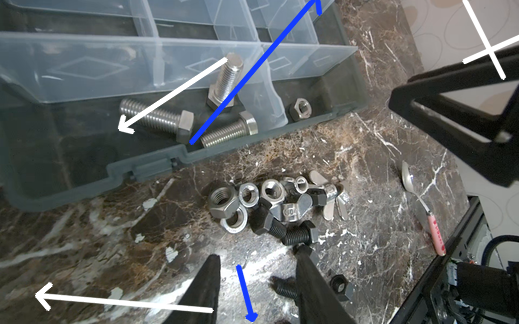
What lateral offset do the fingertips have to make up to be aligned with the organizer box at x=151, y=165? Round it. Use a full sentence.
Measured sideways from the fingers, the position of the organizer box at x=151, y=165 is 6 cm to the left.

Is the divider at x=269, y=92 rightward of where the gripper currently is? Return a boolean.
true

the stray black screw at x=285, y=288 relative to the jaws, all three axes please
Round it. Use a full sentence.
The arm brings its fingertips to the stray black screw at x=285, y=288 by translating the gripper 3 cm to the right, 8 cm down and 4 cm forward.

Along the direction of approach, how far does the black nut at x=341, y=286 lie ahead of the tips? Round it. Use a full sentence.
Counting only the direction the gripper points, the black nut at x=341, y=286 is ahead of the jaw tips by 6 cm.

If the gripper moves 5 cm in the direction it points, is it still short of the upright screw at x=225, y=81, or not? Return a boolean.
true

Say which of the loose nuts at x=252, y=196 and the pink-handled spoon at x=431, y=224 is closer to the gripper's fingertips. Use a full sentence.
The fingertips lie closer to one of the loose nuts at x=252, y=196 and the pink-handled spoon at x=431, y=224: the loose nuts.

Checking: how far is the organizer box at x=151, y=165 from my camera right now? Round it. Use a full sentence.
The range from the camera to the organizer box at x=151, y=165 is 10 cm.

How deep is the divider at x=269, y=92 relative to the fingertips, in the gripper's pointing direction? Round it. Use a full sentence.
Counting only the direction the gripper points, the divider at x=269, y=92 is ahead of the jaw tips by 9 cm.

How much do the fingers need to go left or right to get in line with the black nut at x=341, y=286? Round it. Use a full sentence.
Centering the tool tip on the black nut at x=341, y=286 calls for a sideways translation of 9 cm to the right.

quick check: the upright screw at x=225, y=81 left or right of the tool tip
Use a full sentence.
Measured against the claw, the upright screw at x=225, y=81 lies left.

